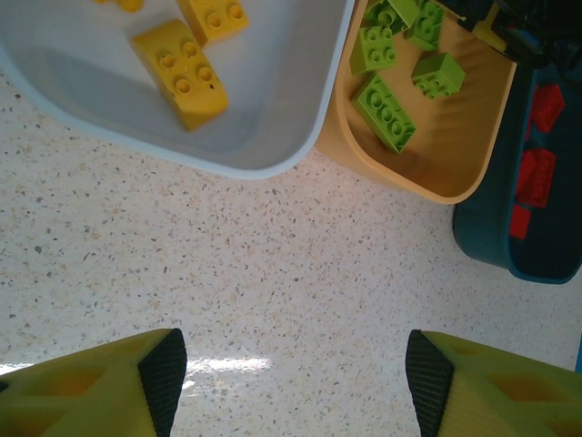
**Estimate the sideways and vertical offset of the white tray at x=67, y=54 from the gripper's line of sight.
Options: 0.13 meters right, 0.07 meters down | 0.13 meters left, 0.07 meters down | 0.13 meters right, 0.07 meters up | 0.13 meters left, 0.07 meters up**
0.13 meters left, 0.07 meters up

**Is the fingertip distance to the orange tray at x=441, y=166 shorter than 0.5 meters?
Options: Yes | No**
Yes

